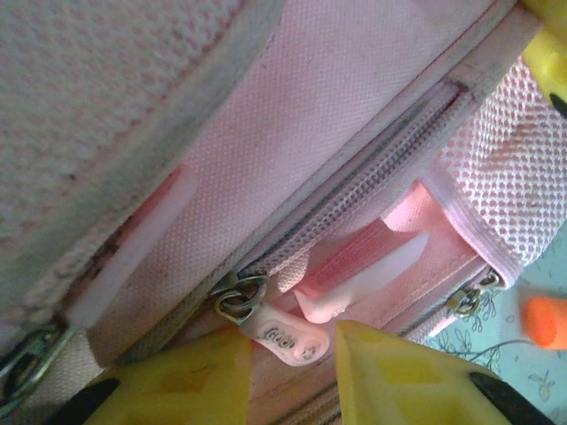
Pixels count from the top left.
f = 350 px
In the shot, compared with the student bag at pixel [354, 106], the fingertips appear lower.
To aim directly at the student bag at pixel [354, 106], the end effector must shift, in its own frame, up.
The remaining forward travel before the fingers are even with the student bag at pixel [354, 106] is 0.5 inches.
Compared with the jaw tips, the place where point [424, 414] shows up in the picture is lower.
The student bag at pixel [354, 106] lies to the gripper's right.
